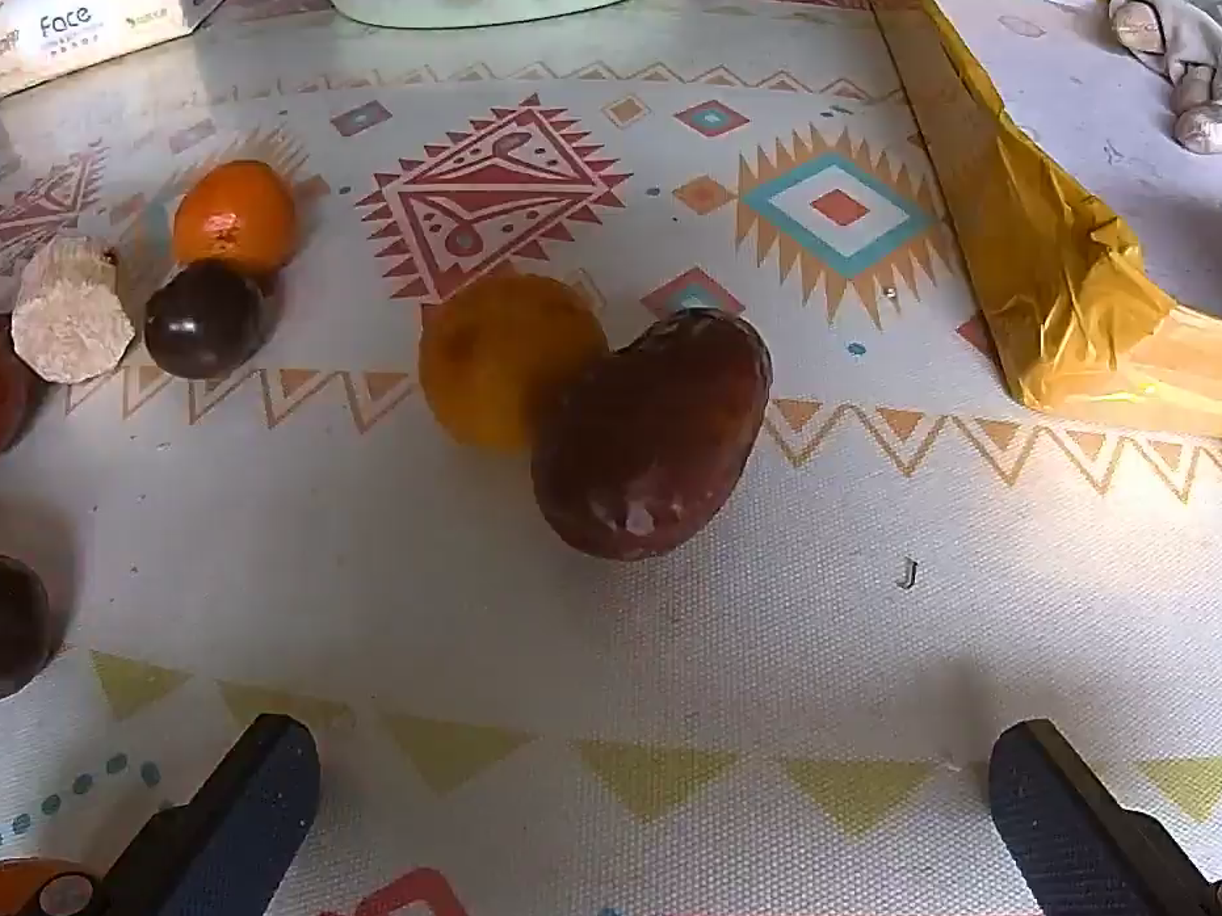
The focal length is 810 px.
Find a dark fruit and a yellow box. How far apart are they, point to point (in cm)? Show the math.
Dark fruit: at (647, 441), depth ≈ 11.5 cm
Yellow box: at (1092, 340), depth ≈ 12.8 cm
Gap in the image plane ≈ 8.2 cm
Depth gap = 12.8 − 11.5 = 1.3 cm
Straight-line distance = √(gap in the image plane² + depth gap²) = √(8.2² + 1.3²) = 8.3 cm
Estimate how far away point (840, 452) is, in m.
0.147
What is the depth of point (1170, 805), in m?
0.105
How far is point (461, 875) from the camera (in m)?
0.103
